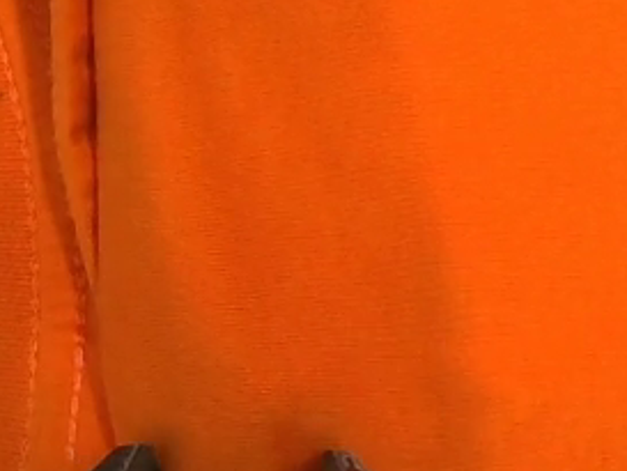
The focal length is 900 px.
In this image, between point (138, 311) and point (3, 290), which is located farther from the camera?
point (3, 290)

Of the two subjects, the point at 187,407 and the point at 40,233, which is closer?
the point at 187,407

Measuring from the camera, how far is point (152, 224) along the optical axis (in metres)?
0.136

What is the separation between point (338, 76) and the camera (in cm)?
14.7

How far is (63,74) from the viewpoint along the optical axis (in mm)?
145

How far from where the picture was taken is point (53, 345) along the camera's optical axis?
156 millimetres

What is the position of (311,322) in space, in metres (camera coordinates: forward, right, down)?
(0.139, 0.000, 0.014)

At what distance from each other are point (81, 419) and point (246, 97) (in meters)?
0.063

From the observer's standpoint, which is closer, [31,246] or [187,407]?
[187,407]

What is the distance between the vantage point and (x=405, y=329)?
143mm

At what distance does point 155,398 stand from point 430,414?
0.044m

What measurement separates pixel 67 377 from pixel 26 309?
0.047 ft

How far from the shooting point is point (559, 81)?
0.510ft

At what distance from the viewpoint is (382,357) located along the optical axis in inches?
5.55

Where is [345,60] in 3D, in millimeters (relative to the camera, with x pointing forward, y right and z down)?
(148, 5, -28)

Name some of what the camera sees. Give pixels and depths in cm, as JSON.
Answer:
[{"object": "t-shirt", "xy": [547, 175], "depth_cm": 15.2}]

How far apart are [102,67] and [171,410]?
5.4 centimetres

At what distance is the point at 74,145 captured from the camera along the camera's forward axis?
14.5 centimetres
